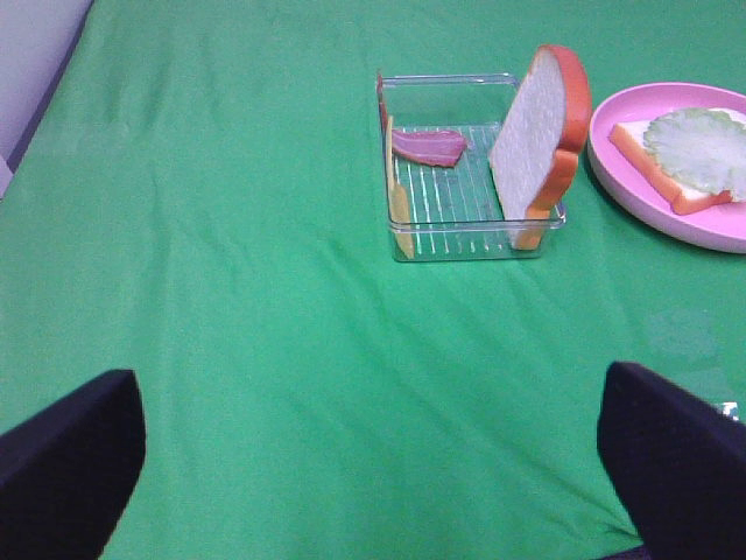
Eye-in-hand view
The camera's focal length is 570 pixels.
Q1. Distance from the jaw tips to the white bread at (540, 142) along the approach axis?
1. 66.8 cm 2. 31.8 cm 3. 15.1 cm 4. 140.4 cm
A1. 2

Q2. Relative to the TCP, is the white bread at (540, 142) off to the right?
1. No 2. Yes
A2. 2

